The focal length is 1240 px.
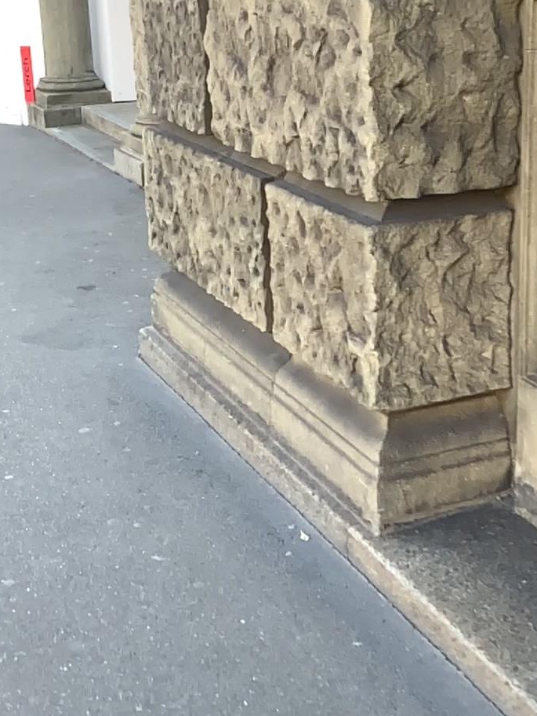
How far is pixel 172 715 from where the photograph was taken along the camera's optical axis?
8.22 ft

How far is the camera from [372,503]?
299 cm

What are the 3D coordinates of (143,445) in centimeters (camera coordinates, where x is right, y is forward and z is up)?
(-37, 379, -26)

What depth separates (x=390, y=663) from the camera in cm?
260

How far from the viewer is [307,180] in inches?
120

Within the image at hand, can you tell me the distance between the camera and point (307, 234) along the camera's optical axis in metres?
3.13

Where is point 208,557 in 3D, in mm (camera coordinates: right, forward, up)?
(-146, 3101, -484)

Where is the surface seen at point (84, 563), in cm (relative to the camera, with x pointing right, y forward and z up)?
(-45, 312, -50)

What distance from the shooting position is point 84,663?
2.70 meters

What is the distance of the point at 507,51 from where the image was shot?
2644 millimetres

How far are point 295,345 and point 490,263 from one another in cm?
66

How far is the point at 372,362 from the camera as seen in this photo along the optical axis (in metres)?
2.87

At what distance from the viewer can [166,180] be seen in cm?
409
